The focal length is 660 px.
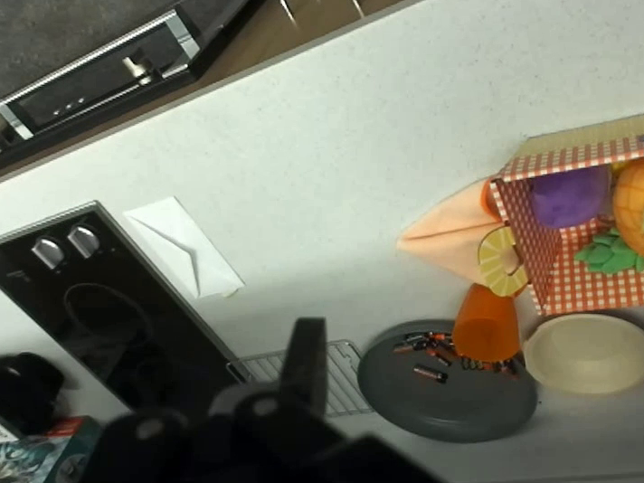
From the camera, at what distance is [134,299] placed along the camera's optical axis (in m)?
1.021

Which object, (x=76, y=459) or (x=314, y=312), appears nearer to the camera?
(x=314, y=312)

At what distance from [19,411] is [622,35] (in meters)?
1.161

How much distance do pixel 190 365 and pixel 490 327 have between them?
544 millimetres

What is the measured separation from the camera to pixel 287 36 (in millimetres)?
824

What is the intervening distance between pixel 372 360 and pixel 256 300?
0.609ft

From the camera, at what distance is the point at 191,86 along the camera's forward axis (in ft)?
2.798

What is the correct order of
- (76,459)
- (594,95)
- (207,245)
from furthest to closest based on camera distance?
(76,459), (207,245), (594,95)

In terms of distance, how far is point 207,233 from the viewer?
2.921 ft

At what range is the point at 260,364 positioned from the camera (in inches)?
41.46

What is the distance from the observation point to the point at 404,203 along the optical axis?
767mm

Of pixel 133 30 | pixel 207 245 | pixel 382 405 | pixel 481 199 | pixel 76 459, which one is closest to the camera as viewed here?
pixel 481 199

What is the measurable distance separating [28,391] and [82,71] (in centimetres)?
57.3

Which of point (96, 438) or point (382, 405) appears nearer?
point (382, 405)

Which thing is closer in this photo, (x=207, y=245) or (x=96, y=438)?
(x=207, y=245)

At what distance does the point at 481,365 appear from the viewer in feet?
2.960

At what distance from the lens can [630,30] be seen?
0.569 metres

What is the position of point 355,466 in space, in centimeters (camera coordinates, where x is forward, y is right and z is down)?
(9.2, 0.5, 3.2)

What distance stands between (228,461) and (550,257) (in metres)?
0.633

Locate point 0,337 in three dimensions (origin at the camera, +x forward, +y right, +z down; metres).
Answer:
(1.213, -0.564, 0.171)

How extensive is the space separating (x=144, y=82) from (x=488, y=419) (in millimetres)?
696

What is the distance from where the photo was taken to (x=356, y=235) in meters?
0.819

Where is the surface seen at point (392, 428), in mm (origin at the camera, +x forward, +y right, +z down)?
(1058, 114, 302)
